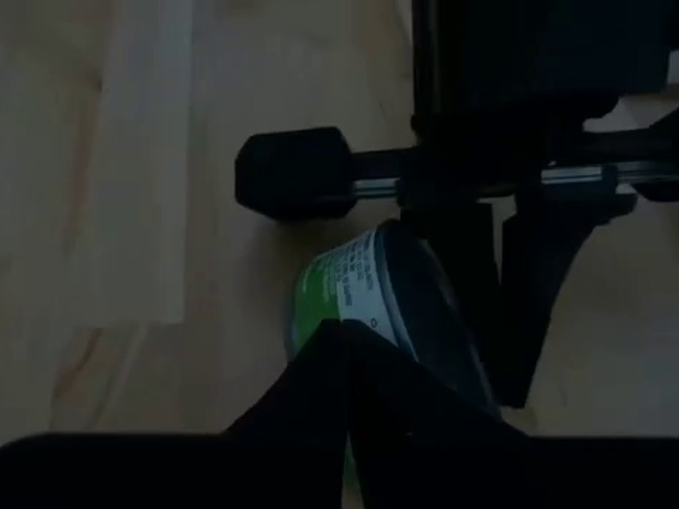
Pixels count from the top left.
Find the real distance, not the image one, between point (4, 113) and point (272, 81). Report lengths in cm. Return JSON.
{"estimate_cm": 13.5}
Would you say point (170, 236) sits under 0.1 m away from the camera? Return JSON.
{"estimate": false}
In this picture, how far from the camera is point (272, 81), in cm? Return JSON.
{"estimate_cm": 25.5}
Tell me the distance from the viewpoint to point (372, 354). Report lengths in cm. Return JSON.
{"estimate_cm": 8.4}
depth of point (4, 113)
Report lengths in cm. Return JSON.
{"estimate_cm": 20.6}
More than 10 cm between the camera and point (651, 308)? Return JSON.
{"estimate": true}
